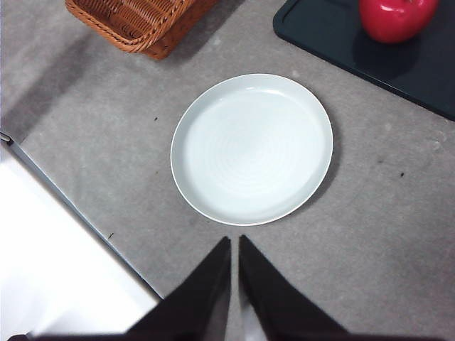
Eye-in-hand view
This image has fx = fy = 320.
the empty plate measured width	0.185 m
estimated depth of the black tray	0.389 m
depth to the tomato	0.325 m
the empty plate depth from viewpoint	0.373 m
